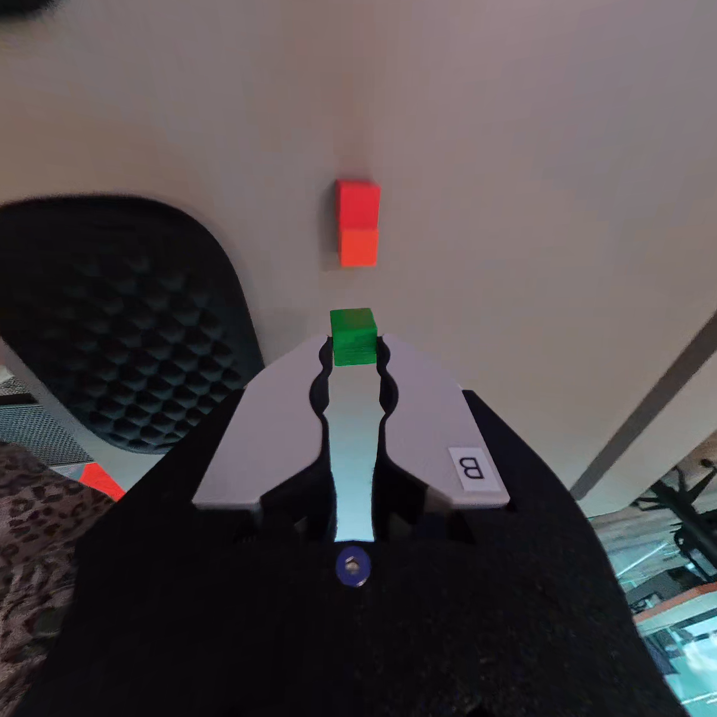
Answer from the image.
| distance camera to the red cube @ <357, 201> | 15.2 centimeters |
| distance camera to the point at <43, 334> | 16.2 centimeters |
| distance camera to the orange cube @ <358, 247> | 16.6 centimeters |
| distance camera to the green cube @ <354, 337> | 13.3 centimeters |
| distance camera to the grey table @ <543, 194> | 18.6 centimeters |
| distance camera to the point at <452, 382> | 9.9 centimeters |
